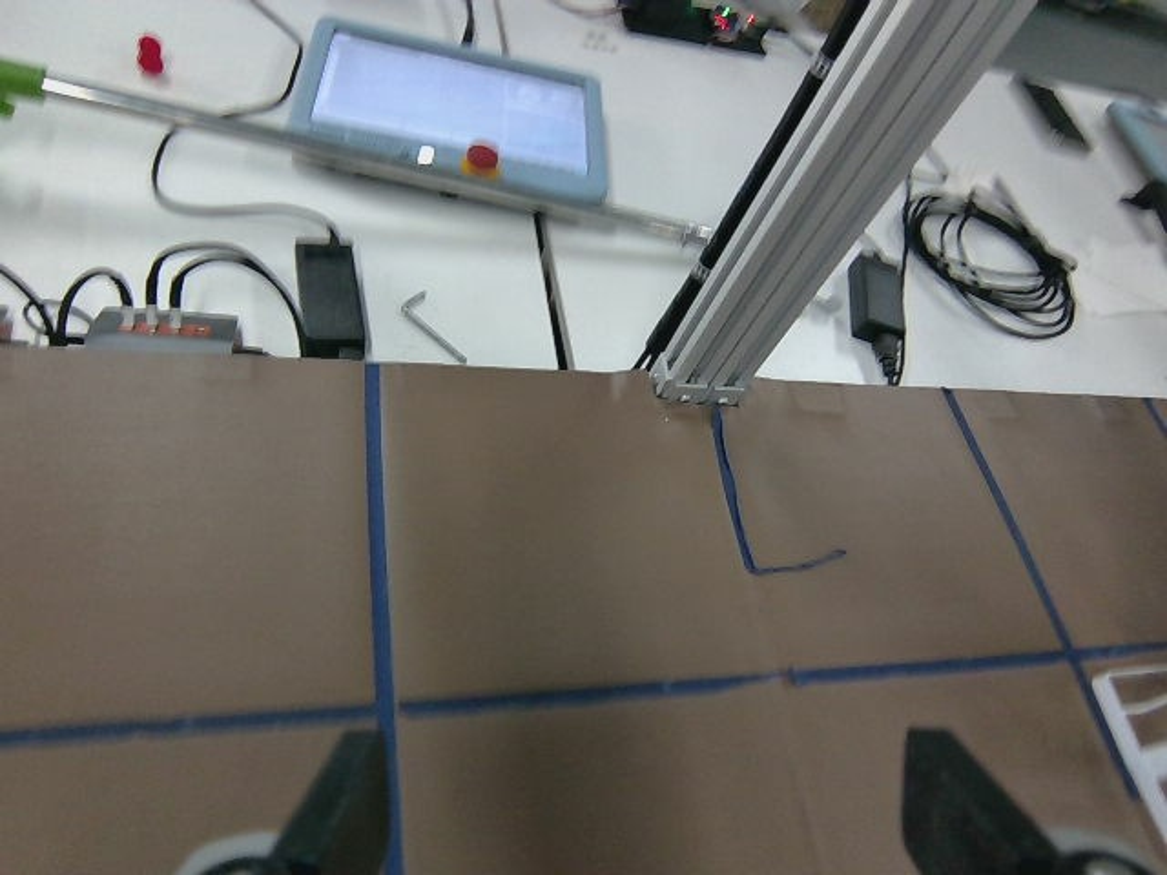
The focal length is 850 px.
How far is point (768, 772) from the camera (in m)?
0.50
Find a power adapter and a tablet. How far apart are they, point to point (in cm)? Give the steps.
Power adapter: pixel (872, 281), depth ~ 85.8 cm
Tablet: pixel (431, 108), depth ~ 80.7 cm
Offset in the image plane ~ 46.5 cm
Depth offset = 85.8 - 80.7 = 5.1 cm
Distance = sqrt(offset in the image plane**2 + depth offset**2) = sqrt(46.5**2 + 5.1**2) = 46.8 cm
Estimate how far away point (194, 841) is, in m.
0.40
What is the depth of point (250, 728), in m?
0.43
